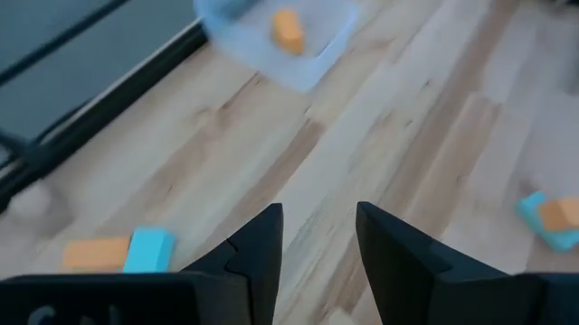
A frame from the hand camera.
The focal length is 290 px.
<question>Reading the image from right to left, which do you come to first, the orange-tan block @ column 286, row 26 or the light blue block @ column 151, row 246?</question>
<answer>The orange-tan block.</answer>
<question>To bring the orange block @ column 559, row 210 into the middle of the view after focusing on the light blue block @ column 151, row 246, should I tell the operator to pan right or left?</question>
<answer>Right.</answer>
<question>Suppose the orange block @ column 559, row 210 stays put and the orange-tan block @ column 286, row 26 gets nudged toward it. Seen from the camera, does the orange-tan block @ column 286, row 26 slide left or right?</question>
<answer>Right.</answer>
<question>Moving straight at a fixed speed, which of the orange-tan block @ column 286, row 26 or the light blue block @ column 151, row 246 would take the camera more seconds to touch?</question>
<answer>The orange-tan block.</answer>
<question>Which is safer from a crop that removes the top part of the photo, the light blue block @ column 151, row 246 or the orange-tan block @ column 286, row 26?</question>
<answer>The light blue block.</answer>
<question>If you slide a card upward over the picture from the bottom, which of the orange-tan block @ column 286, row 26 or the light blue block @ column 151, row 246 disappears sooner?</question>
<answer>The light blue block.</answer>
